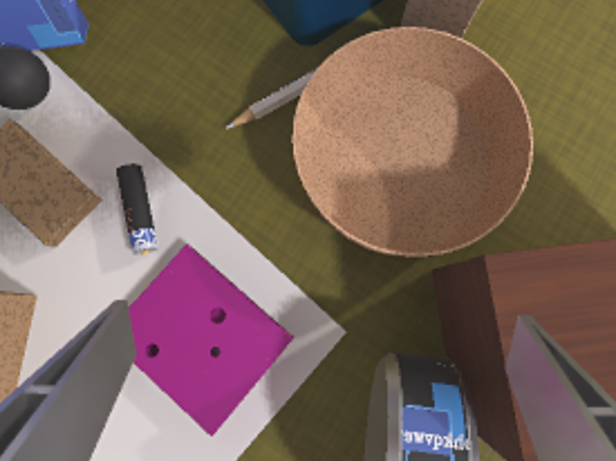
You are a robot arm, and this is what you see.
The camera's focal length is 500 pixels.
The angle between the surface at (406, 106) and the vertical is 90 degrees.
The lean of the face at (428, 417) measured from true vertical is 57 degrees.
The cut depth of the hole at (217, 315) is 0.2 in.
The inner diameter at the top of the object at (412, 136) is 4.6 in.
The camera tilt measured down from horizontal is 82 degrees.
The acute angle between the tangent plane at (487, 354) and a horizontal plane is 90 degrees.
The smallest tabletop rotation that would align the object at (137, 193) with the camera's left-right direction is 75 degrees.
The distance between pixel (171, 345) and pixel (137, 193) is 3.4 in.
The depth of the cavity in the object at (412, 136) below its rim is 1.7 in.
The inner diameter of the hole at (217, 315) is 0.3 in.
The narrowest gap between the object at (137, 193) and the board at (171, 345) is 0.4 in.
